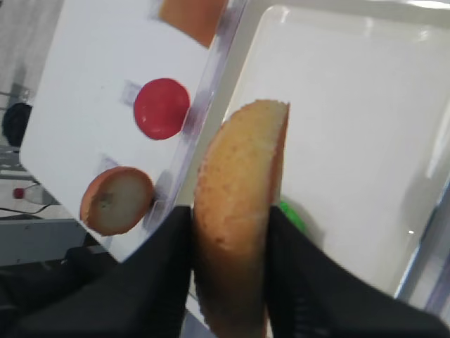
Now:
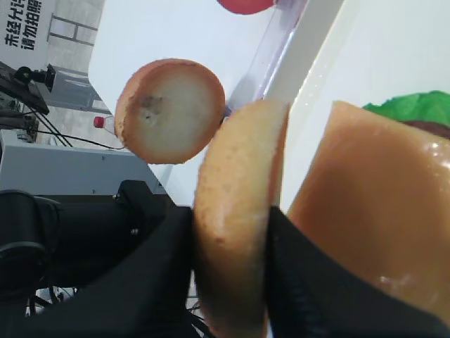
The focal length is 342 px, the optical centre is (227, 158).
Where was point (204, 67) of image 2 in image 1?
[138, 170]
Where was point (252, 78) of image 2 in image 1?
[170, 174]
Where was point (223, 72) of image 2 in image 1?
[149, 166]
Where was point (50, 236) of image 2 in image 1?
[20, 301]
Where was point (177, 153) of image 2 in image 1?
[122, 226]
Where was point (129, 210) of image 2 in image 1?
[76, 272]
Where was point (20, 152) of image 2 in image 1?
out of view
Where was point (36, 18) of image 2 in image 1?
out of view
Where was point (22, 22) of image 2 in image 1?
out of view
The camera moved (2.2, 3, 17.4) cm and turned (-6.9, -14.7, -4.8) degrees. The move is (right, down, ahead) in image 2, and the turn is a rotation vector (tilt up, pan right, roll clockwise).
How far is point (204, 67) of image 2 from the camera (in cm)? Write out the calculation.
Match in image 1: (138, 170)
Lens distortion: small
Corrected for the turn = (138, 170) rotated by (6.9, 14.7, 4.8) degrees = (229, 125)
Shift in y = 125 - 67 = 58 px
Pixels from centre = 125 - 158 = -33 px
Depth = (focal length * move down - pixels from centre * move ahead) / shift = (342 * 3 - (-33) * 17.4) / 58 = (1026 - (-574.2)) / 58 = 1600.2 / 58 = 27.6 cm
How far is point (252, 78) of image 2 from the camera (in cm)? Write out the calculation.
Match in image 1: (170, 174)
Lens distortion: small
Corrected for the turn = (170, 174) rotated by (6.9, 14.7, 4.8) degrees = (259, 132)
Shift in y = 132 - 78 = 54 px
Pixels from centre = 132 - 158 = -26 px
Depth = (focal length * move down - pixels from centre * move ahead) / shift = (342 * 3 - (-26) * 17.4) / 54 = (1026 - (-452.4)) / 54 = 1478.4 / 54 = 27.4 cm
